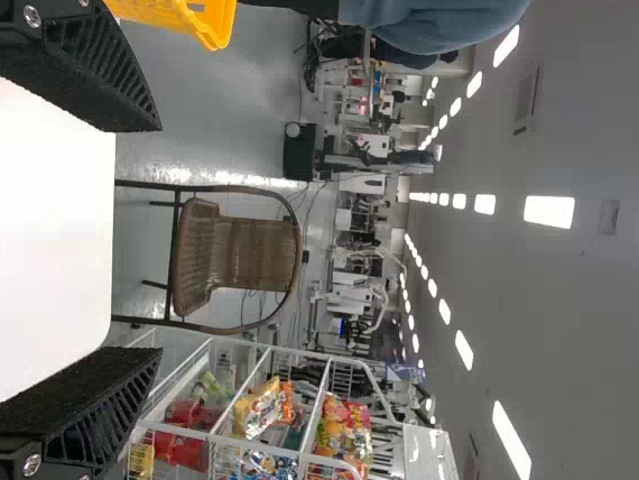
Input: Say which is more distant from the camera: the spot at pixel (550,140) or the spot at pixel (167,271). Answer in a sentence.
Output: It would be the spot at pixel (550,140).
Input: Say the depth of the spot at pixel (43,211). (in metres) Tell me briefly.
Output: 0.5 metres or so.
Input: the depth at the spot at pixel (39,300)? (in metres) Tell me briefly.
Output: 0.5 metres.
Input: Check which of the spot at pixel (184,197) and the spot at pixel (75,358) is farther from the camera. Answer in a sentence.
Output: The more distant is the spot at pixel (184,197).
Input: Does the gap between the lens and the spot at pixel (533,377) exceed 10 metres? Yes or no?
Output: no
Input: Judging from the image, how far is the spot at pixel (39,300) from the spot at pixel (184,197)? (in metres) Tell me briefly.
Output: About 2.0 metres.
